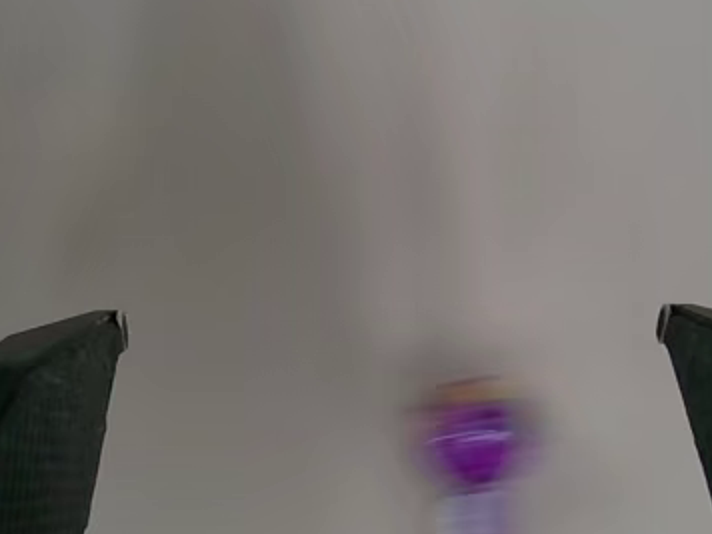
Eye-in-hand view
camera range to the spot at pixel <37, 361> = 8 cm
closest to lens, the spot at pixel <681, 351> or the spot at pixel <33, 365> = the spot at pixel <33, 365>
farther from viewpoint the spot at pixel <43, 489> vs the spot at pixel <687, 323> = the spot at pixel <687, 323>
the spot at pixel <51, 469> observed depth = 8 cm
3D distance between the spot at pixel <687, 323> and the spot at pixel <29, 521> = 8 cm
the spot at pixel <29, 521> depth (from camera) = 7 cm
